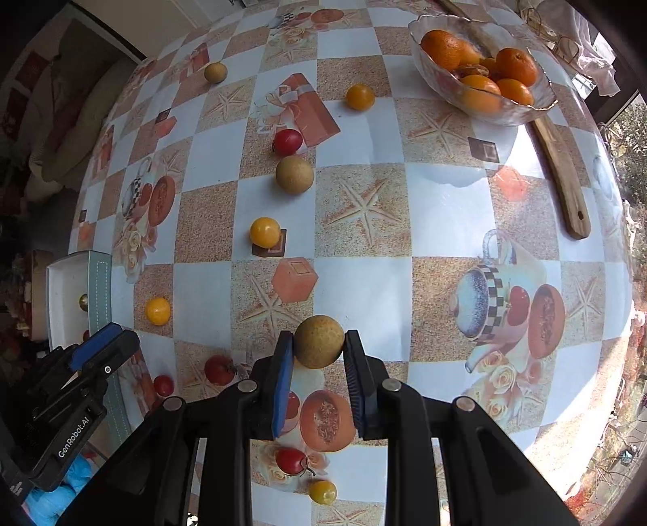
What's the camera depth reading for the round tan fruit located at <318, 341>? (in millimeters) No need to be exact. -> 107 millimeters
Estimate the camera's range to the spot at <186, 281>. (in millimeters) No need to be exact. -> 189 millimeters
Hey, which is nearer the camera, the spot at <508, 234> or the spot at <198, 303>? -> the spot at <508, 234>
